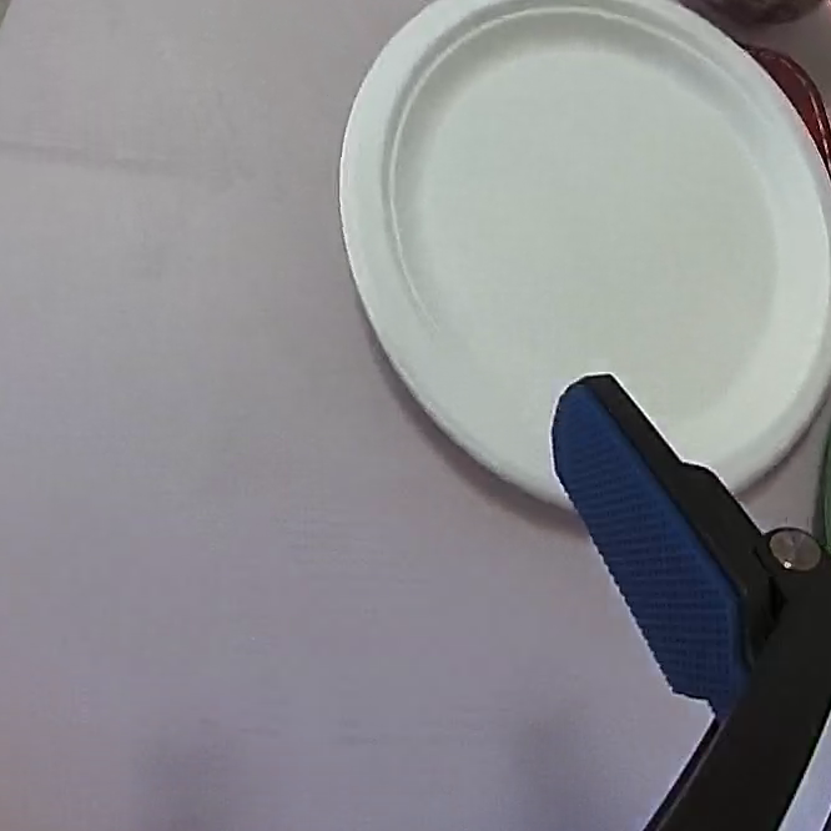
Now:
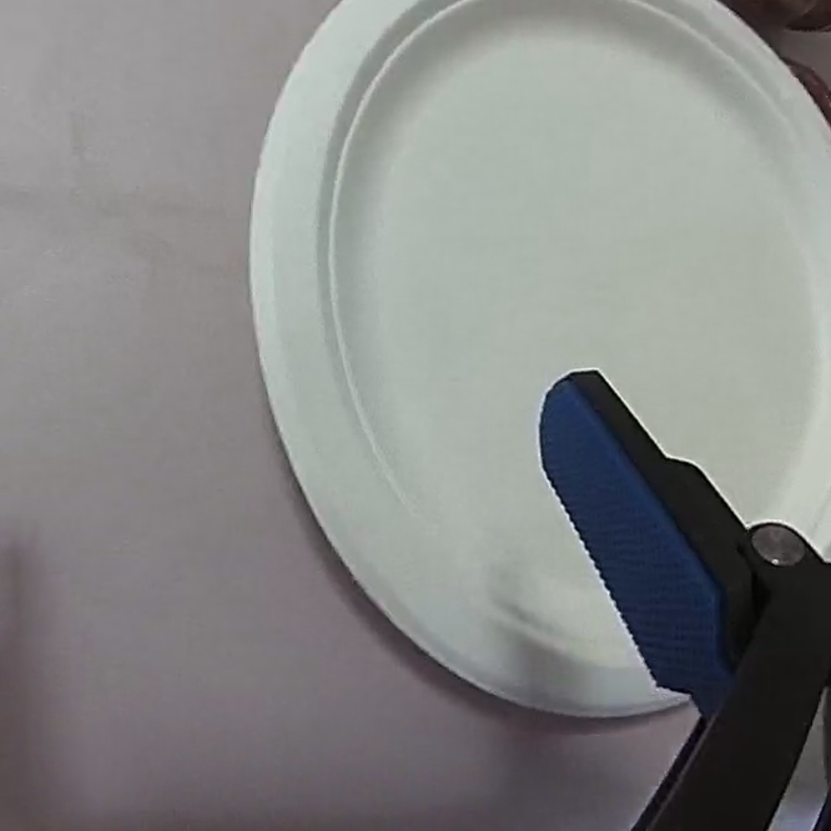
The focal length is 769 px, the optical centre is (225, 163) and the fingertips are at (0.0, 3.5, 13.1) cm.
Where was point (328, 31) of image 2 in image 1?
[380, 65]
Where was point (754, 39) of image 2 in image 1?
[717, 34]
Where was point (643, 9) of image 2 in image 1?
[625, 22]
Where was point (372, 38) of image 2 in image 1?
[408, 65]
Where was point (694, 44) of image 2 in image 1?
[671, 46]
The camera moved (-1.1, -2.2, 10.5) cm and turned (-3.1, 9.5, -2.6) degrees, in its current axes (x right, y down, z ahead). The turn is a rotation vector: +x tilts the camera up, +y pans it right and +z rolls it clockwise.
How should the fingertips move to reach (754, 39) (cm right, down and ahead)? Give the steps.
Match in image 1: (717, 34)
Lens distortion: noticeable, but triangulation still works here
With the camera's turn undone = (717, 34) rotated by (3.1, -9.5, 2.6) degrees = (562, 22)
Disparity in x = 562 - 754 = -192 px
Pixels from centre = 562 - 225 = 337 px
Depth = (focal length * move right - pixels from centre * move ahead) / disparity = (769 * (-1.1) - 337 * 10.5) / (-192) = (-845.9 - 3538.5) / (-192) = -4384.4 / (-192) = 22.8 cm
Right of the camera ~ 19.2 cm
Down from the camera ~ -4.5 cm
From the fingertips = (right, down, depth) - fingertips = (19.2, -4.5, 22.8) - (0.0, 3.5, 13.1) = (19.2, -8.0, 9.7) cm
Between the fingers? no
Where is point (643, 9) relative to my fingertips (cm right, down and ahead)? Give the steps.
Match in image 1: (625, 22)
Lens distortion: noticeable, but triangulation still works here
With the camera's turn undone = (625, 22) rotated by (3.1, -9.5, 2.6) degrees = (484, 4)
Disparity in x = 484 - 643 = -159 px
Pixels from centre = 484 - 225 = 259 px
Depth = (focal length * move right - pixels from centre * move ahead) / disparity = (769 * (-1.1) - 259 * 10.5) / (-159) = (-845.9 - 2719.5) / (-159) = -3565.4 / (-159) = 22.4 cm
Right of the camera ~ 13.8 cm
Down from the camera ~ -5.1 cm
From the fingertips = (right, down, depth) - fingertips = (13.8, -5.1, 22.4) - (0.0, 3.5, 13.1) = (13.8, -8.6, 9.3) cm
Between the fingers? no
